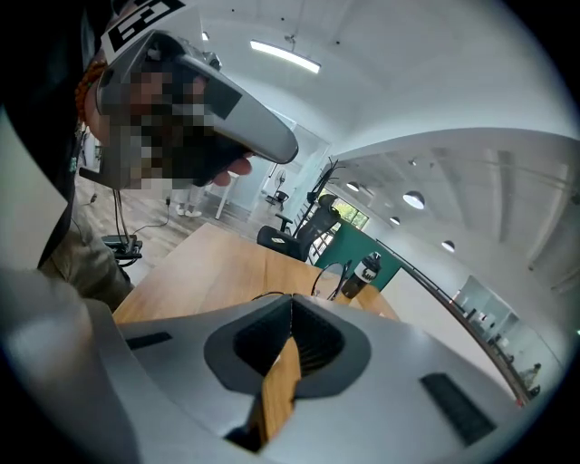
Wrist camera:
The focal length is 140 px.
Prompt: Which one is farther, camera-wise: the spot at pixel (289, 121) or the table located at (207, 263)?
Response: spot at pixel (289, 121)

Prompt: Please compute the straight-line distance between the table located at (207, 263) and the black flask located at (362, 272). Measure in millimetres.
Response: 531

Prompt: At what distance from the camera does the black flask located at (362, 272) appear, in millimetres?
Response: 478

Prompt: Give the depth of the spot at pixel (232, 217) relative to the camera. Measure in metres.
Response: 2.592

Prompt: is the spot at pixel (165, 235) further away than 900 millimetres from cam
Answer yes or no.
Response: Yes

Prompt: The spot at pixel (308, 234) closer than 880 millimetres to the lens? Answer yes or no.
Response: No

